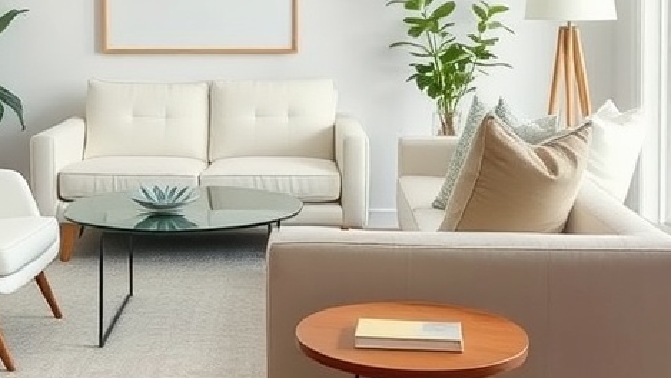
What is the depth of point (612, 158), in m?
3.473
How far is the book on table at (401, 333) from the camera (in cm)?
220.5
